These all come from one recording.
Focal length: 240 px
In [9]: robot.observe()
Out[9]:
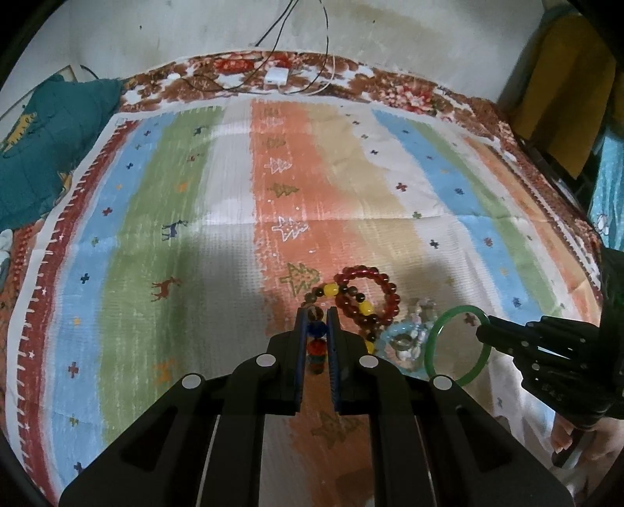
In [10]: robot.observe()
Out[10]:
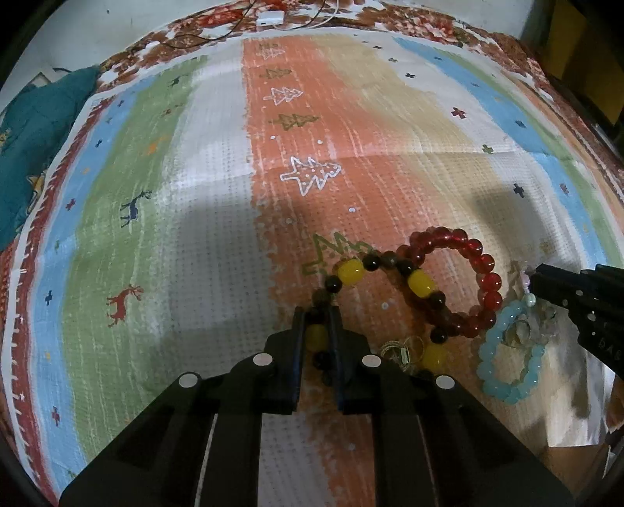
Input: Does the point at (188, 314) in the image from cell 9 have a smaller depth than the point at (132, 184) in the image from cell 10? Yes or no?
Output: no
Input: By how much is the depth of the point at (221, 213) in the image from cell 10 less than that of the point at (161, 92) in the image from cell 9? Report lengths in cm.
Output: 32.3 centimetres
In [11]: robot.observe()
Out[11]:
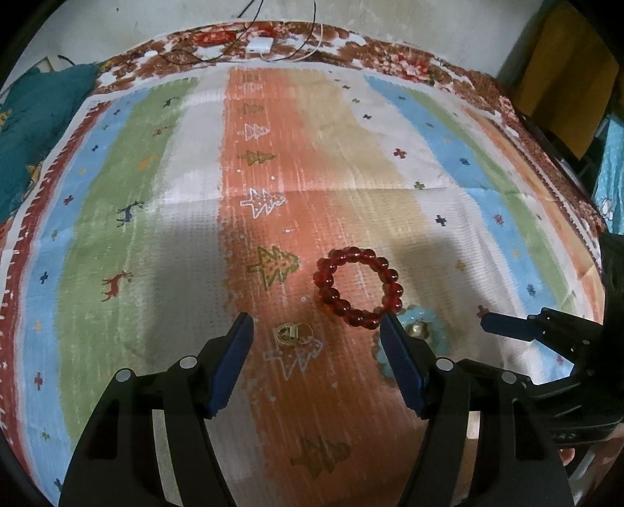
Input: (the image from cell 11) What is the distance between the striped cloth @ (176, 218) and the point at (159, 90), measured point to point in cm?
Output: approximately 38.0 centimetres
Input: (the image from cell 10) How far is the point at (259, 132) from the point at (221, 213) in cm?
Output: approximately 8.6 centimetres
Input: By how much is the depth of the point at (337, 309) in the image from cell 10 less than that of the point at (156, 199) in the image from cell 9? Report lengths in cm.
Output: 16.1 centimetres
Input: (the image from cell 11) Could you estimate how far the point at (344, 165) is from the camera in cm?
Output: approximately 26.6 centimetres
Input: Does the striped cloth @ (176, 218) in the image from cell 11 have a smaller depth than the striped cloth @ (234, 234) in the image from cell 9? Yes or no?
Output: yes
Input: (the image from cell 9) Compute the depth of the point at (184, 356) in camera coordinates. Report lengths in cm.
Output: approximately 17.7 centimetres
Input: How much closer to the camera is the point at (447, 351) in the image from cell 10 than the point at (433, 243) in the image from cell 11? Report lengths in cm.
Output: 12.1 centimetres
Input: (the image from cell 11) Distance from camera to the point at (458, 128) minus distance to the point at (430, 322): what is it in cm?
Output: approximately 24.0 centimetres
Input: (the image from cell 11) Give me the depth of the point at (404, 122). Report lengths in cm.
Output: approximately 36.2 centimetres
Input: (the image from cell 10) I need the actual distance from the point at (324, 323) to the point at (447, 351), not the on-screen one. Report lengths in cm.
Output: approximately 7.1 centimetres
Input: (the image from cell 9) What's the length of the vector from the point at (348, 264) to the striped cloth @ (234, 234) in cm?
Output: approximately 13.3 centimetres
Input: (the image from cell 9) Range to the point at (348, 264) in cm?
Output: approximately 26.6 centimetres
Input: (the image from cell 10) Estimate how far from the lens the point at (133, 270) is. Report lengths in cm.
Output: approximately 12.7 centimetres
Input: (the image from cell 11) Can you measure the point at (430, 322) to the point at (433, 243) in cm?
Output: approximately 8.8 centimetres
